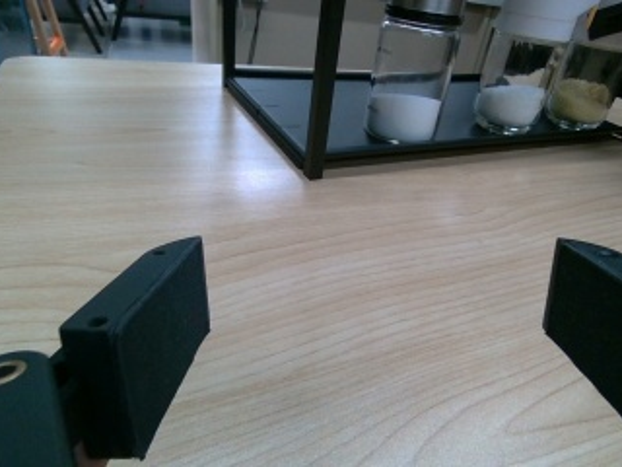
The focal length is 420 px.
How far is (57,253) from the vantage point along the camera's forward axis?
0.639 feet

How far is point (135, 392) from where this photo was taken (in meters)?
0.07

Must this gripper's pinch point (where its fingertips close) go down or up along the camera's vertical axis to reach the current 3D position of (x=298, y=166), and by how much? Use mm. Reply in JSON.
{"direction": "up", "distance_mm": 53}

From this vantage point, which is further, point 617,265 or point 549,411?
point 549,411

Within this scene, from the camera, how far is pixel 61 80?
0.38 m

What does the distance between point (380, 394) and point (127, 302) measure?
11.0 cm

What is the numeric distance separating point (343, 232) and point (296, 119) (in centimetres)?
14.7

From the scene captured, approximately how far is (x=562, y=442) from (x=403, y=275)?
0.10 metres

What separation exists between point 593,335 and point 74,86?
1.364ft

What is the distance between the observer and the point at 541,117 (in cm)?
42.6

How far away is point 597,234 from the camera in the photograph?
10.40 inches

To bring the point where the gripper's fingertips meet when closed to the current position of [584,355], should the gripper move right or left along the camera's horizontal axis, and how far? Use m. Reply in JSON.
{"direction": "right", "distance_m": 0.040}

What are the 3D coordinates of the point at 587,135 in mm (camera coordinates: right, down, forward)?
(280, -100, 407)

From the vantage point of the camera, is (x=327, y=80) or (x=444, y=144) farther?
(x=444, y=144)

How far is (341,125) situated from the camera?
1.121 feet

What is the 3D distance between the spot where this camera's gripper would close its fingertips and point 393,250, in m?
0.12

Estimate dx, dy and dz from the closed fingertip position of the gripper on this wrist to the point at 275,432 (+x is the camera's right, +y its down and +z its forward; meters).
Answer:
(-0.028, 0.056, 0.023)

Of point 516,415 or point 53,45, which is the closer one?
point 516,415

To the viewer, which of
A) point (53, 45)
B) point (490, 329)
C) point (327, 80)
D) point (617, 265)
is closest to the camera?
point (617, 265)

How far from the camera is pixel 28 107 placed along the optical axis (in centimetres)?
32.2

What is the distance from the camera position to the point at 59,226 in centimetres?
21.1

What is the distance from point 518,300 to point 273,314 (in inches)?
4.72

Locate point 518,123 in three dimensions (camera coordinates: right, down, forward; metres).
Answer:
(0.184, -0.098, 0.363)

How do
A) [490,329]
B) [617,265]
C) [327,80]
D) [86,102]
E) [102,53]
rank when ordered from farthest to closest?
[102,53]
[86,102]
[327,80]
[490,329]
[617,265]

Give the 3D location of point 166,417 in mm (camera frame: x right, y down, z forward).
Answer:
(-46, 58, 137)

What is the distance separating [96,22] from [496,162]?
3.49 metres

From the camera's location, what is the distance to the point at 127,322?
0.06 meters
